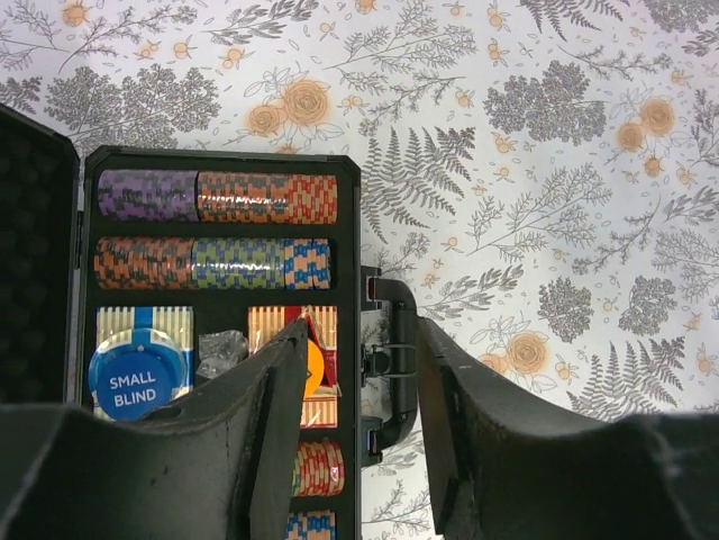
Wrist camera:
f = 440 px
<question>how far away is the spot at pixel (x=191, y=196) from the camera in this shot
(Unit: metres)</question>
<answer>roughly 0.320 m</answer>
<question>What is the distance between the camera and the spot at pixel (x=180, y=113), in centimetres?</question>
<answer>roughly 39.1 cm</answer>
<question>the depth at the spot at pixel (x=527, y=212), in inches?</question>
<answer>roughly 16.9 in</answer>
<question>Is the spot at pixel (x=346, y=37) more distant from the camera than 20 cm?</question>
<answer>yes</answer>
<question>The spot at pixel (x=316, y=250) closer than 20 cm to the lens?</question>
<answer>no</answer>
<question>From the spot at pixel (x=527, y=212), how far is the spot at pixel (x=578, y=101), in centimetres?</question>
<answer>roughly 13.1 cm</answer>
